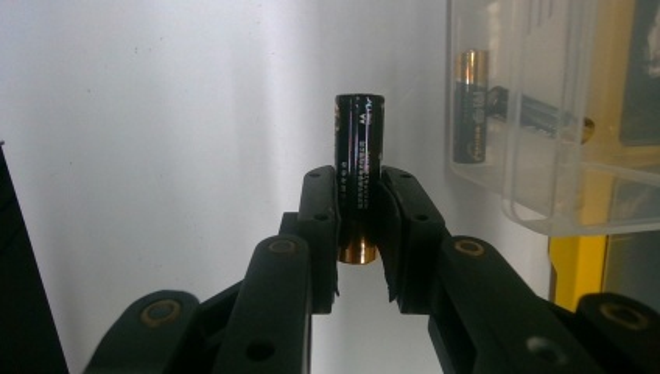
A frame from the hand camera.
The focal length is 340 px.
> From the gripper camera's point of view, where exactly is the smooth black-and-gold battery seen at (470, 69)? Please answer with x, y, z in centimetres using the axes x forward, y left, z up.
(14.4, -6.1, 5.0)
